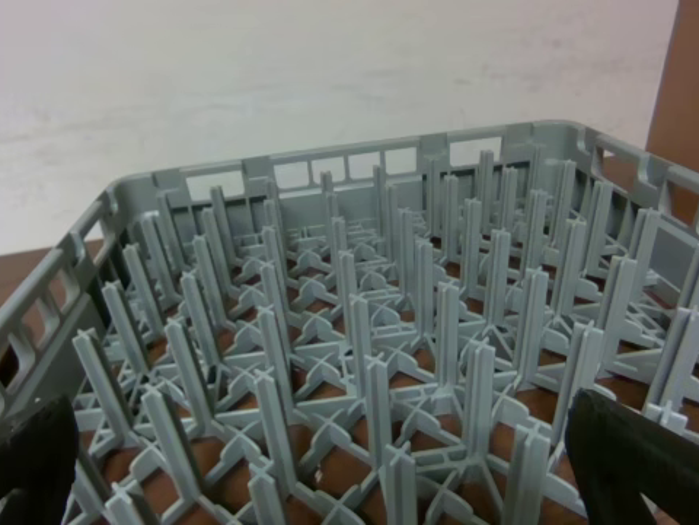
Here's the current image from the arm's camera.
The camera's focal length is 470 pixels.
[INFO] the spot at pixel (271, 47) compared to the spot at pixel (460, 366), nearer: spot at pixel (460, 366)
[INFO] d(the spot at pixel (364, 495), the spot at pixel (245, 121)) (m): 0.45
[INFO] the spot at pixel (460, 366) → the spot at pixel (271, 47) length (m): 0.41
[INFO] the spot at pixel (561, 26) vs the spot at pixel (267, 400) nearer: spot at pixel (267, 400)
[INFO] additional distance the spot at pixel (245, 121) beyond the spot at pixel (364, 495) (m): 0.31
[INFO] camera depth of the spot at pixel (344, 457) (m): 0.28
